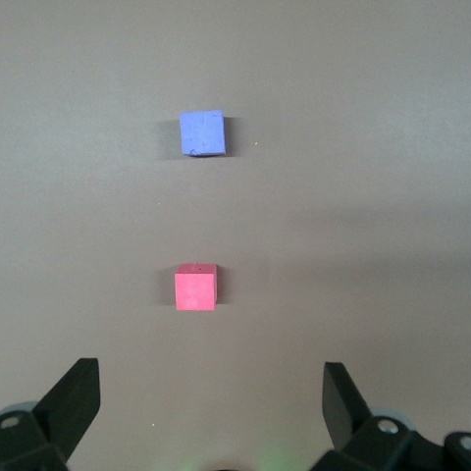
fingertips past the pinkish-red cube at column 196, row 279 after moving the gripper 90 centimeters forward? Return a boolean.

true

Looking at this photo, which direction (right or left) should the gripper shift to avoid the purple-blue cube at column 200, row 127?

right

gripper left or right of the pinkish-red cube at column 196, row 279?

right

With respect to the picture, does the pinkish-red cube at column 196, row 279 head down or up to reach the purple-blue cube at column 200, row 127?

up

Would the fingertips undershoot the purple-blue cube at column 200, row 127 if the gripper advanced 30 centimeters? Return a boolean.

true

